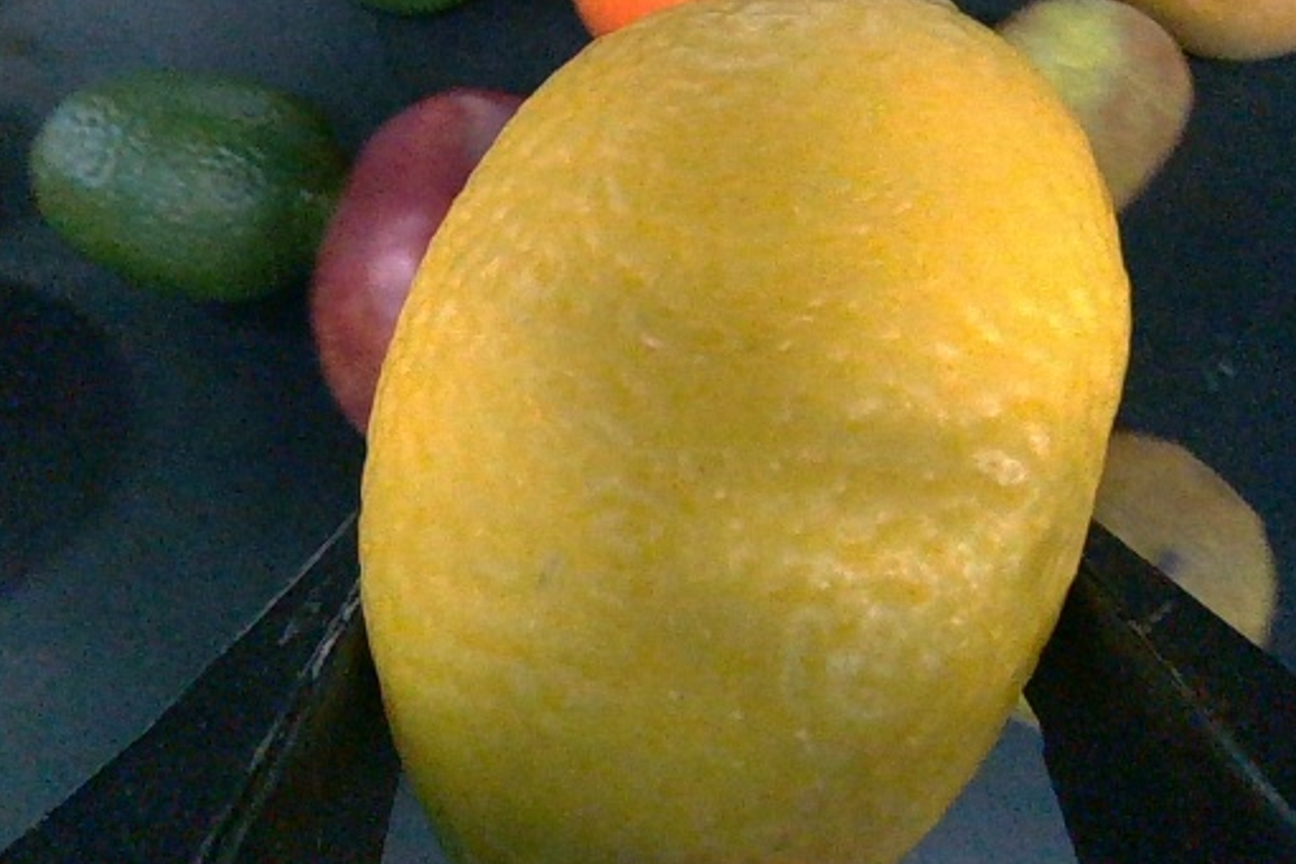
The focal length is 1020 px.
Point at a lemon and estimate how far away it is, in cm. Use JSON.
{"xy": [750, 458], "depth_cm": 6.6}
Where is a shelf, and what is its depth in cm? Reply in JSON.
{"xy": [39, 684], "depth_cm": 23.2}
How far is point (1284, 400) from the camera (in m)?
0.27
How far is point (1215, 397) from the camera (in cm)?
27.0
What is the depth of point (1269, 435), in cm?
26.5
